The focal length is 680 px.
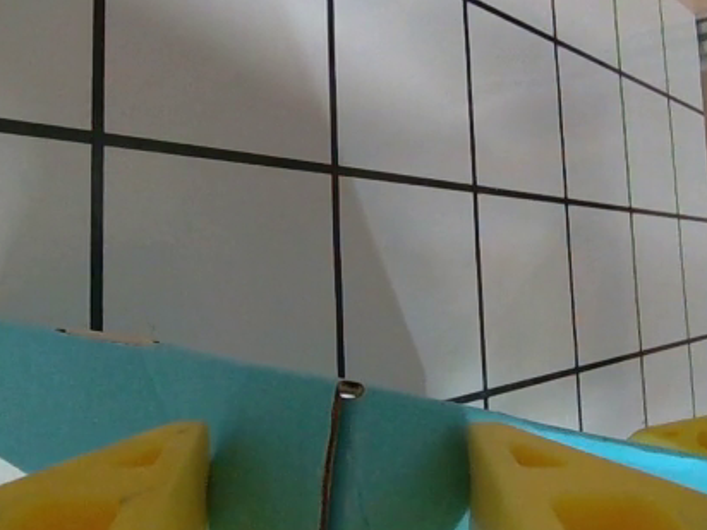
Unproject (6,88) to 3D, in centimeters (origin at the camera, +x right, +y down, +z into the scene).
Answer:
(-9.3, -4.7, 17.4)

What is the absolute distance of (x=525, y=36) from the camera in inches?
15.29

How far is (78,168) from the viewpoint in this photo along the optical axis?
0.189 meters

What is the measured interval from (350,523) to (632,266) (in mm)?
446

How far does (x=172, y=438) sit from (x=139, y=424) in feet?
0.085

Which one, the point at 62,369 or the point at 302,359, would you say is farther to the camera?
the point at 302,359

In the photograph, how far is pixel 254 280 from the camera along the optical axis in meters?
0.235

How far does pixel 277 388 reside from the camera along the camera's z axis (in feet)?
0.292

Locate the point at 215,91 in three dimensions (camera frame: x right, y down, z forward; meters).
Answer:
(-0.047, -0.059, 0.225)

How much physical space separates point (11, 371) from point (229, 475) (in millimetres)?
81

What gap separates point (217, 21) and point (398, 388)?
0.164 meters

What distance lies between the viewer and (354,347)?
0.271 m

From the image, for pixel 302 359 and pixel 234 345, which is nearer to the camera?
pixel 234 345

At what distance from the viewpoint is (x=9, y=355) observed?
15.0 cm

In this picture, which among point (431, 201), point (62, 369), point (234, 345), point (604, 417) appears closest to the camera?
point (62, 369)

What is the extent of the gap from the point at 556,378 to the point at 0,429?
0.314 metres

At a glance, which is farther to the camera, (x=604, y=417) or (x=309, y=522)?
(x=604, y=417)

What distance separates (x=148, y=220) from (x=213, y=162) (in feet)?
0.106

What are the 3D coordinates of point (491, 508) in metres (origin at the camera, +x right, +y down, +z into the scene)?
(0.015, 0.027, 0.078)

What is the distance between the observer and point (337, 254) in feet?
0.874

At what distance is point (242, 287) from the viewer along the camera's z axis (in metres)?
0.231

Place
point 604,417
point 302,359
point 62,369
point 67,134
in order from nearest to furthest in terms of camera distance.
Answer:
point 62,369 < point 67,134 < point 302,359 < point 604,417

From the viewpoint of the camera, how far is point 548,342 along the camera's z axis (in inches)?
15.27
